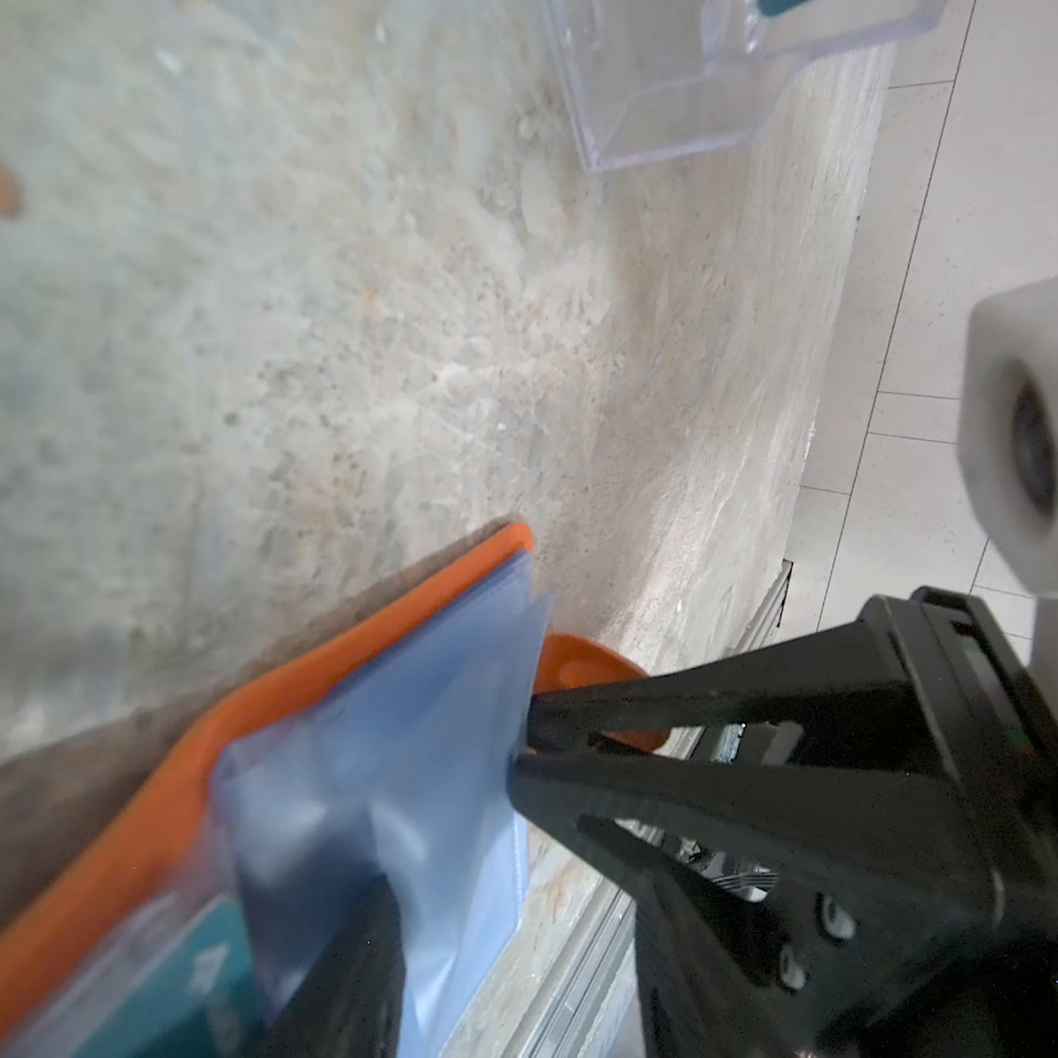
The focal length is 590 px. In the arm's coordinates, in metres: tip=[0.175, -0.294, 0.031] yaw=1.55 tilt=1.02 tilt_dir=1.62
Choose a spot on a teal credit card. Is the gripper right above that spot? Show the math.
Teal credit card: pixel (188, 1011)
Where the gripper would land: (411, 848)
Gap right in the image ~ -0.039 m
Gap up in the image ~ 0.015 m, after correcting for the viewing angle (in raw pixels, the point is below the landing spot)
Image right, in the arm's axes = (cos(yaw), sin(yaw)) = (cos(1.55), sin(1.55)) = (0.021, 1.000)
Image up, in the arm's axes = (-sin(yaw), cos(yaw)) = (-1.000, 0.021)
Move = gap right * image right + gap up * image up = -0.039 * (0.021, 1.000) + 0.015 * (-1.000, 0.021) = (-0.016, -0.039) m
Target = tip + move = (0.175, -0.294) + (-0.016, -0.039) = (0.159, -0.333) m
Distance to move = sqrt((-0.016)**2 + (-0.039)**2) = 0.042 m
Lined up (within 0.02 m)? 0.042 >= 0.02, so no
